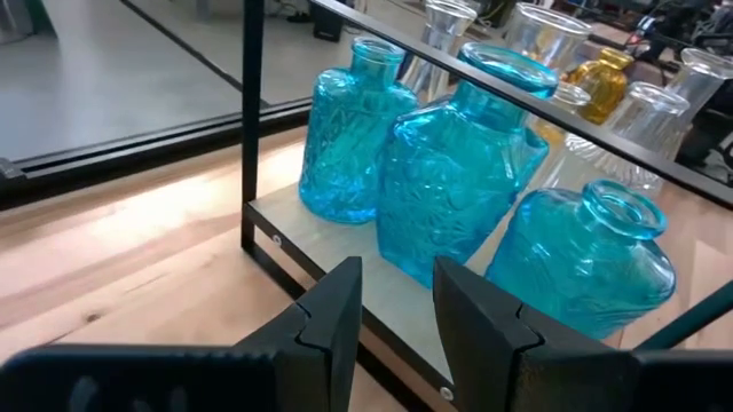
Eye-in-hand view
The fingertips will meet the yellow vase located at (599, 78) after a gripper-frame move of twenty-three centimetres right, five centimetres up and thirty-one centimetres forward.
